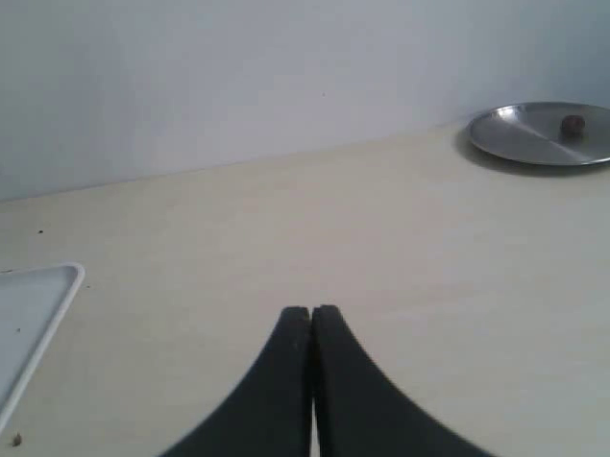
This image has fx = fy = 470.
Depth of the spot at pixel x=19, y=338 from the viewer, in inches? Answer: 16.1 in or so.
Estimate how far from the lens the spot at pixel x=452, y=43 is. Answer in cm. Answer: About 61.6 cm from the camera.
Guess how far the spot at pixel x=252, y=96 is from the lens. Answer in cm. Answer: That's 62.4 cm.
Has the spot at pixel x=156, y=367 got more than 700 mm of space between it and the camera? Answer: No.
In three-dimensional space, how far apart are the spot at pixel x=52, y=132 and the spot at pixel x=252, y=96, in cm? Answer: Roughly 26.7 cm in a straight line.
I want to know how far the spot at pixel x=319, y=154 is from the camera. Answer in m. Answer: I'd say 0.667 m.
